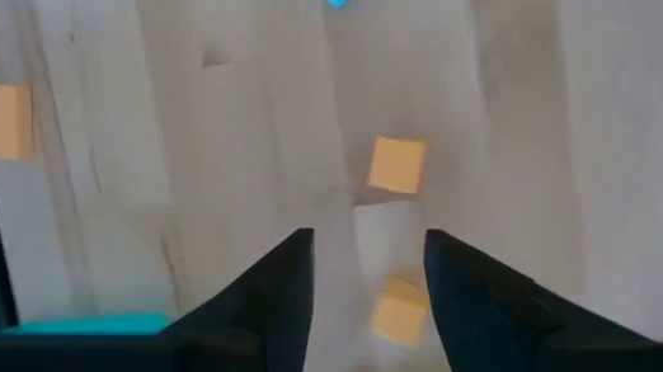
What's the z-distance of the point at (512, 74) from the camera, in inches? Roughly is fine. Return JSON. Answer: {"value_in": 10}
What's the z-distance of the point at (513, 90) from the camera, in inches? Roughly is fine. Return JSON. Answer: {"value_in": 10}
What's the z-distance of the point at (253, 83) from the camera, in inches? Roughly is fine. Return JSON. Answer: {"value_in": 12}
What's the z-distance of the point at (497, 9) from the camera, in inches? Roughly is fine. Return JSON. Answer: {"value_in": 10}
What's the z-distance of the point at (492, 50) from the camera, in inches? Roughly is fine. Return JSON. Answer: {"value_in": 10}
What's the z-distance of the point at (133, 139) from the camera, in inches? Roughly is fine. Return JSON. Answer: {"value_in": 13}
